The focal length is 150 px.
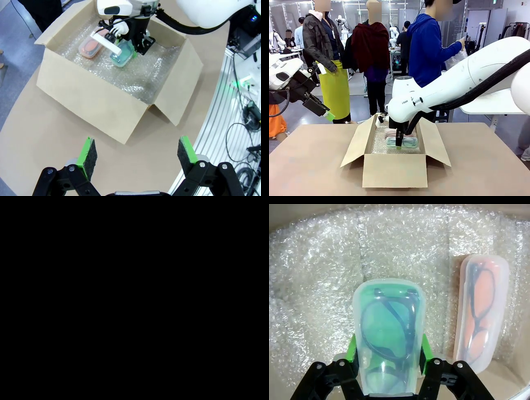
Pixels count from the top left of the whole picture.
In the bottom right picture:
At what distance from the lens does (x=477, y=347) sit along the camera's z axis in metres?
0.170

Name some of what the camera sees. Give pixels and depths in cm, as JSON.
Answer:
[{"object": "pale pink case", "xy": [481, 312], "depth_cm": 15.2}, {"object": "bubble wrap", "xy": [318, 286], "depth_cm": 14.0}, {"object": "mint green case", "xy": [389, 326], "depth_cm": 12.1}]

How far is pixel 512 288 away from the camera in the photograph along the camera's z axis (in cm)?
15.8

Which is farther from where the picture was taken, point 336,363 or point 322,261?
point 322,261

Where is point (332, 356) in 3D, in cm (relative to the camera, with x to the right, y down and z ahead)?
(-9.0, 6.9, 17.4)

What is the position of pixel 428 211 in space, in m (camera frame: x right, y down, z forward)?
(0.028, -0.092, 0.124)

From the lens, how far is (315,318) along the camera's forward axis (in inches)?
6.03

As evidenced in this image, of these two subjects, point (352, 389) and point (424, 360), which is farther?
point (424, 360)

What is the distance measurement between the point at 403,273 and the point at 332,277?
2.92 inches

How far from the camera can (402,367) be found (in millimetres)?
126

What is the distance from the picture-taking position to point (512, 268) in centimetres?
14.8

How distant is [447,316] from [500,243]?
0.383 ft

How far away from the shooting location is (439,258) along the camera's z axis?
146mm

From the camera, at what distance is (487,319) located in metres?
0.157

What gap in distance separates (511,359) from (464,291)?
168mm

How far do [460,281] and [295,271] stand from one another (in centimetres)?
17.9

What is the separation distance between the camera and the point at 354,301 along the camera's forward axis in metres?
0.121
